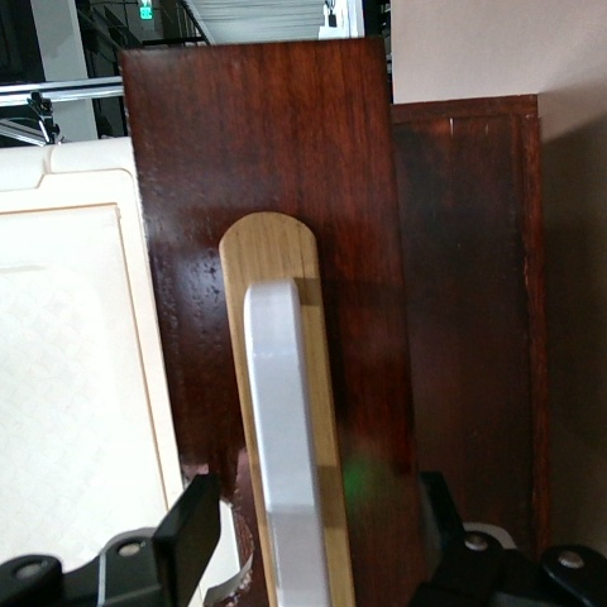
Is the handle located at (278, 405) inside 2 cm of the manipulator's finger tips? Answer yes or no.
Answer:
No
